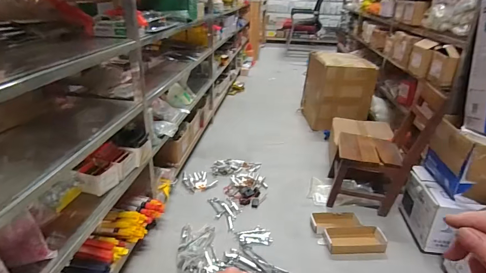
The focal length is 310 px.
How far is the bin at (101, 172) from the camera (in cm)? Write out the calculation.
Edge pixels: (82, 191), (133, 150)
Physical size ≈ 20.9 cm
Size in the image = √((133 − 82)² + (191 − 150)²) = 65 px
Depth = focal length × physical size / size in the image = 310 × 20.9 / 65 = 99.7 cm
